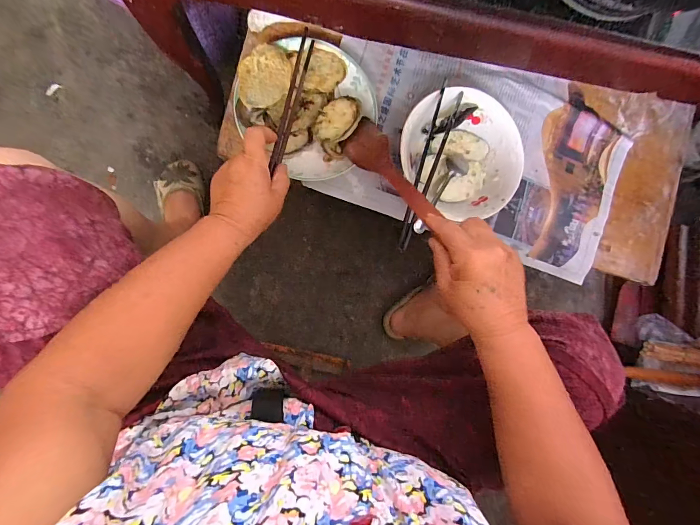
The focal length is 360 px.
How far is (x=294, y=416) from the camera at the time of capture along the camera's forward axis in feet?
1.244

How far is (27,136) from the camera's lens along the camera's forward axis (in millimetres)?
722

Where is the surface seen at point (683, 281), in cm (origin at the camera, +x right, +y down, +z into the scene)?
(70.0, 4.0, 75.3)

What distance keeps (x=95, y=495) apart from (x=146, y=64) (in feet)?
2.776

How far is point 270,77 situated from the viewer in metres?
0.490

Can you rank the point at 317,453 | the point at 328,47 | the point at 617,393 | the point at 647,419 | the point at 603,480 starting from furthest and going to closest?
1. the point at 647,419
2. the point at 328,47
3. the point at 617,393
4. the point at 603,480
5. the point at 317,453

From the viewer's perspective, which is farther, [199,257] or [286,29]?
[286,29]

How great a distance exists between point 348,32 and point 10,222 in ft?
1.241

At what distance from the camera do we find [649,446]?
0.704 metres

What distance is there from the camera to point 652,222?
2.150ft

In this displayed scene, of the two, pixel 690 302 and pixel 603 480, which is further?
pixel 690 302

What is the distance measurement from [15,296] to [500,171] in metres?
0.600

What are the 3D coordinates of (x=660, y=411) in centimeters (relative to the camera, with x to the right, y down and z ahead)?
(59.1, 28.4, 68.2)

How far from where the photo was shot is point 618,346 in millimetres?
869

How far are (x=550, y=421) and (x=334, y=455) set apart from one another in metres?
0.202

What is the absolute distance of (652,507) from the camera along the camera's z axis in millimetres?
692

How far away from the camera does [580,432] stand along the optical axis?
1.076 feet

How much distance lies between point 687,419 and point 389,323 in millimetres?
557

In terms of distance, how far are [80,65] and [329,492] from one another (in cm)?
93.2

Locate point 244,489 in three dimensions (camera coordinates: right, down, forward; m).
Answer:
(-0.062, 0.134, 0.212)

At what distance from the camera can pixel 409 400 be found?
44.3 centimetres

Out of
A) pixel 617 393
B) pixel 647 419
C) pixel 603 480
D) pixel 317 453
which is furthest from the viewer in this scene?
pixel 647 419

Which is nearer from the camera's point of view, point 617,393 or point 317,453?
point 317,453
